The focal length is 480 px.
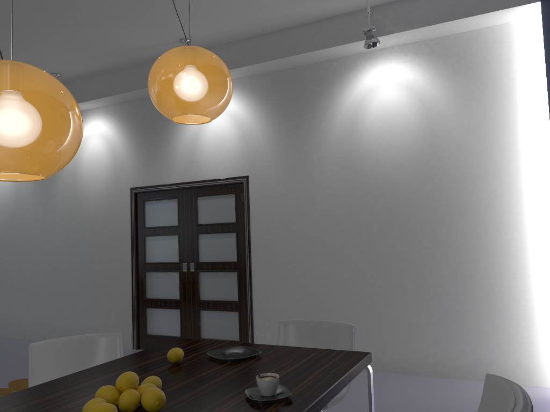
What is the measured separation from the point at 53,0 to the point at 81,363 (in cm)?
318

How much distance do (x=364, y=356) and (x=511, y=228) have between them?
266 centimetres

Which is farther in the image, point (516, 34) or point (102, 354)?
point (516, 34)

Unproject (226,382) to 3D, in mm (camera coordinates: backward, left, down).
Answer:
(-1862, 190, 692)

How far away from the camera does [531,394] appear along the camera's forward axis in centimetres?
388

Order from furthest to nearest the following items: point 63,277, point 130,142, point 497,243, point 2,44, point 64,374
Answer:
1. point 63,277
2. point 130,142
3. point 2,44
4. point 497,243
5. point 64,374

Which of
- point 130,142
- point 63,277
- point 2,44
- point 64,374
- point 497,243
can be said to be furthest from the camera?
point 63,277

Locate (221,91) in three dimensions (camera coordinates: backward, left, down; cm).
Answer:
(-194, 22, -47)

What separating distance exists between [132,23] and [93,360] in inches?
130

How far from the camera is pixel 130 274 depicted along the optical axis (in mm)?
6116

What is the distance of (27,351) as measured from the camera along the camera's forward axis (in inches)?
241

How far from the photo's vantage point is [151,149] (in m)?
6.05

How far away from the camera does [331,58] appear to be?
196 inches

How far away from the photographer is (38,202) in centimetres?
696

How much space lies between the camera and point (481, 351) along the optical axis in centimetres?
426

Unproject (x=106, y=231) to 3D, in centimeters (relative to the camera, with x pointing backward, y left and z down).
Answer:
(-633, 224, 34)

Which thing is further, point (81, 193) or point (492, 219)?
point (81, 193)

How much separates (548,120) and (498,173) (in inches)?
23.3

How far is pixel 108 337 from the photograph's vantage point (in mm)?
2871

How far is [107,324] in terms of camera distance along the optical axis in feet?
20.5

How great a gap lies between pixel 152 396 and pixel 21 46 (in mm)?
4887

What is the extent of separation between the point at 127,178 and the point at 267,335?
2.74 meters

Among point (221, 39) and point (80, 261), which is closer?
point (221, 39)
